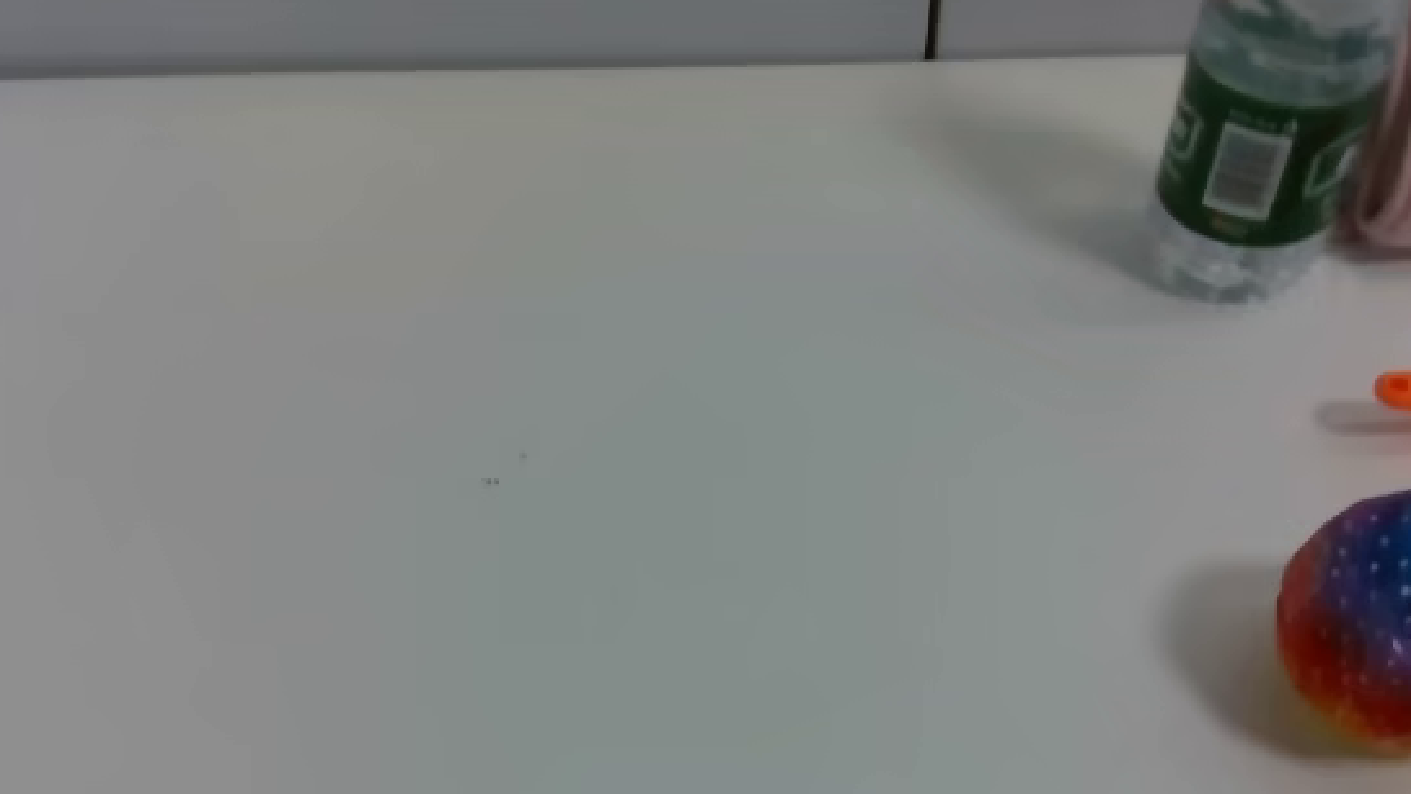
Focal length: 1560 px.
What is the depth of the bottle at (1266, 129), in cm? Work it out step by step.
Physical size ≈ 6.0 cm
Edges: (1176, 104), (1355, 155)
Size in the image = √((1355 - 1176)² + (155 - 104)²) = 186 px
Depth = focal length × physical size / size in the image = 1560 × 6.0 / 186 = 50.3 cm
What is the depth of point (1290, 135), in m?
0.49
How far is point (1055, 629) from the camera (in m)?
0.46
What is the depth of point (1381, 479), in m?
0.50
